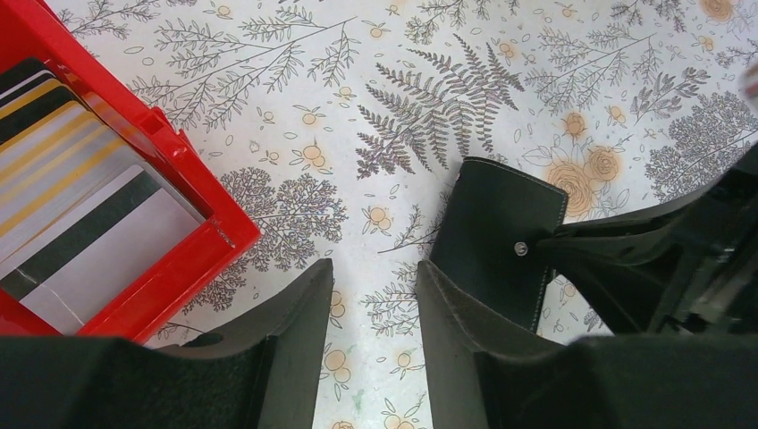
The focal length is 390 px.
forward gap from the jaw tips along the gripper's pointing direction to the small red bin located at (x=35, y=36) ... 8 centimetres
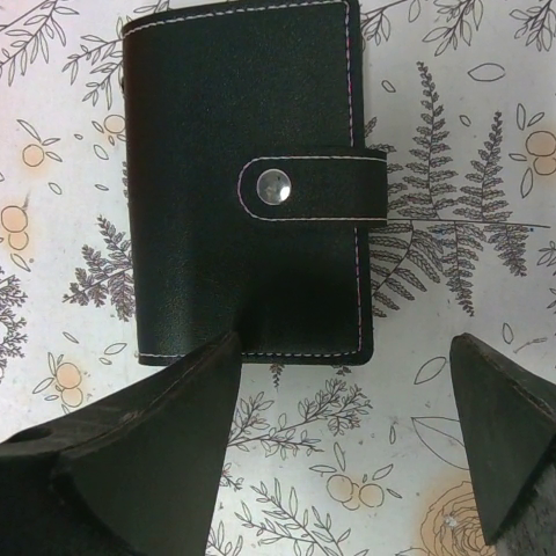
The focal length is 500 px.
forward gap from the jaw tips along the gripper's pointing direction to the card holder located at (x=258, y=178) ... 3 centimetres
